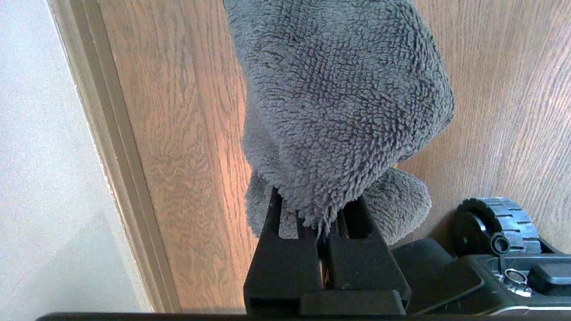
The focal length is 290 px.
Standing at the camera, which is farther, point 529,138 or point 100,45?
point 529,138

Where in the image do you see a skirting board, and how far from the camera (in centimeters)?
[120,155], 46.5 centimeters

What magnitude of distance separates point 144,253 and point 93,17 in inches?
15.63

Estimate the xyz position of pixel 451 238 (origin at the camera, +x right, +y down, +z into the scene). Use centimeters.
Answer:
(30.1, 13.6, 52.9)

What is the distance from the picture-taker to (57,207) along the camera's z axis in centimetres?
35.5

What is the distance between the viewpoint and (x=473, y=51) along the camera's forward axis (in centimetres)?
43.1

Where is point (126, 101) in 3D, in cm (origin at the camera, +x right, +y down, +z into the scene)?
(-26.4, -10.4, 47.4)

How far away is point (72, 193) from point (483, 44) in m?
0.62

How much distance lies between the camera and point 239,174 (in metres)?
0.53

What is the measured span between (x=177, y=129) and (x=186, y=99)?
0.185 feet

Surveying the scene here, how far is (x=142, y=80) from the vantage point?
1.503ft

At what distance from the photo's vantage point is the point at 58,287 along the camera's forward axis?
0.36 meters

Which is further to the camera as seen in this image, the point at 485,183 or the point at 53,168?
the point at 485,183

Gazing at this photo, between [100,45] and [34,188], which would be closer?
[34,188]

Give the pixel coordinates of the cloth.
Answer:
[339, 97]

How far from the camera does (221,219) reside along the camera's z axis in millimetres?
576

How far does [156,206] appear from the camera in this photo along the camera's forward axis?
56.6cm

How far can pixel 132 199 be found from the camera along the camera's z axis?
0.50 meters

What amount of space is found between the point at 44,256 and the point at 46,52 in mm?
239
